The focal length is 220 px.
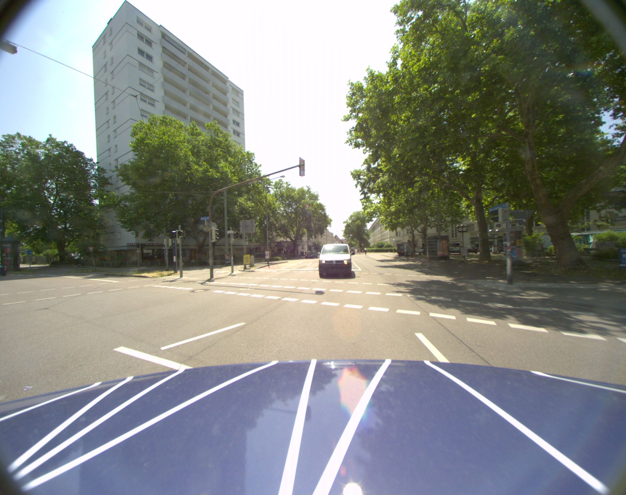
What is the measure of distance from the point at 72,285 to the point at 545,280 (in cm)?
2630

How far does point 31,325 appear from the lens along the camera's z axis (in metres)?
5.63

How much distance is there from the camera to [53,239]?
34777 mm

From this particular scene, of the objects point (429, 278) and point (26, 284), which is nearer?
point (429, 278)

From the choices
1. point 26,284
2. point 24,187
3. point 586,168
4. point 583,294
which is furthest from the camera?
point 24,187

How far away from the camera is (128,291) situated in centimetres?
1078

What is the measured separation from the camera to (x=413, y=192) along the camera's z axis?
2658 centimetres

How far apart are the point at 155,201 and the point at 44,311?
77.2 ft

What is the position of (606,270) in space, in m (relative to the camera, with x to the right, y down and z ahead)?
(14.75, 1.05, 11.09)

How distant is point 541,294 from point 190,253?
52.2 metres

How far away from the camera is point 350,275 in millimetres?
12939

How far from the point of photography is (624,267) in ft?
31.3

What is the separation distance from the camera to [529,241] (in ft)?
75.5

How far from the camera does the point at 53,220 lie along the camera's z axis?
35.6 metres

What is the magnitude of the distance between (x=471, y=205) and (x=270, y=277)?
2413 centimetres

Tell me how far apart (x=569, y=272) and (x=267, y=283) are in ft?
51.2

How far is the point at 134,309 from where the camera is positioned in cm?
685

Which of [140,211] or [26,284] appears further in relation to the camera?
[140,211]

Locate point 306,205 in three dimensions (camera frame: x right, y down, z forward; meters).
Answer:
(-1.63, -9.82, 48.71)

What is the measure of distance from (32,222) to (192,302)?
152 feet

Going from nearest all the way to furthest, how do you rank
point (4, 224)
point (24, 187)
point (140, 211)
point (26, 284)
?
point (26, 284), point (140, 211), point (24, 187), point (4, 224)

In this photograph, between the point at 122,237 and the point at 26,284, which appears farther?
the point at 122,237

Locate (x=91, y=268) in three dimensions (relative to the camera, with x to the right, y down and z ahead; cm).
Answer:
(-3106, 261, 3066)
